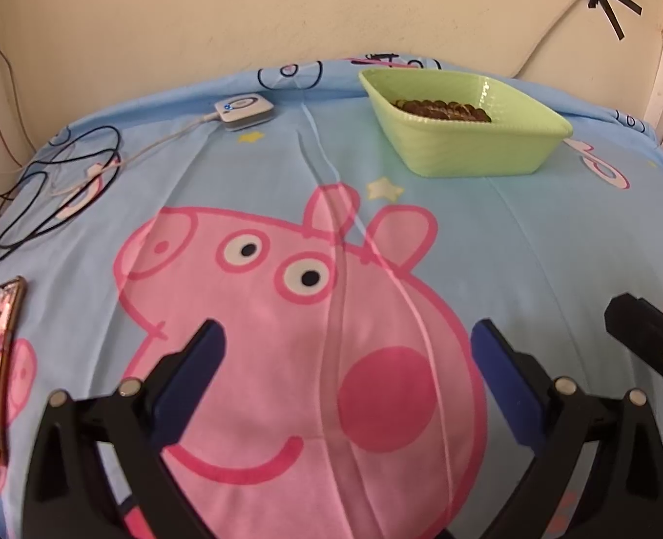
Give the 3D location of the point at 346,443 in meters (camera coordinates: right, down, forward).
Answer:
(0.005, 0.071, 0.109)

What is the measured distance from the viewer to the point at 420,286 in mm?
154

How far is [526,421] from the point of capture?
61 mm

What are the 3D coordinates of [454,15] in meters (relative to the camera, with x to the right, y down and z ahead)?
(0.156, -0.324, 0.260)

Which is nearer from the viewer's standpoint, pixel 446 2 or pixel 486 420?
pixel 486 420

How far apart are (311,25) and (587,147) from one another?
0.392 metres

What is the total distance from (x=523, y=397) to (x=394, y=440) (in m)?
0.062

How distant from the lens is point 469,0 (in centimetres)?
23.8

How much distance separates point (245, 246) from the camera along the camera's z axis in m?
0.179

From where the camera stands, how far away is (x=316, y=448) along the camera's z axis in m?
0.108

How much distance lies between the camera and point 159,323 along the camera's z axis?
14.7 centimetres

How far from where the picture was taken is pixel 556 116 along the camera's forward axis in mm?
191

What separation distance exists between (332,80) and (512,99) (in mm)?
211

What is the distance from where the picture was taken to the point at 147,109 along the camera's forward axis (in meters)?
0.326

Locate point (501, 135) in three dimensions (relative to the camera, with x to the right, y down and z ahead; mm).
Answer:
(119, -92, 172)

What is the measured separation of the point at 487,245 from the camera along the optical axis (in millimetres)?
169

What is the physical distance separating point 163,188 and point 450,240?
0.761 feet

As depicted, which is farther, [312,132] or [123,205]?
[312,132]

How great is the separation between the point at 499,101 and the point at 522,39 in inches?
6.16

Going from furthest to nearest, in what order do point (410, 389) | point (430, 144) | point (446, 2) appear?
point (446, 2) → point (430, 144) → point (410, 389)

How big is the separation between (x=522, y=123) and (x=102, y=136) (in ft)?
1.825

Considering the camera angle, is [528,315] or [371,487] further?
[528,315]

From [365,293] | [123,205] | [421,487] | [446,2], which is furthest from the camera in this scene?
[446,2]
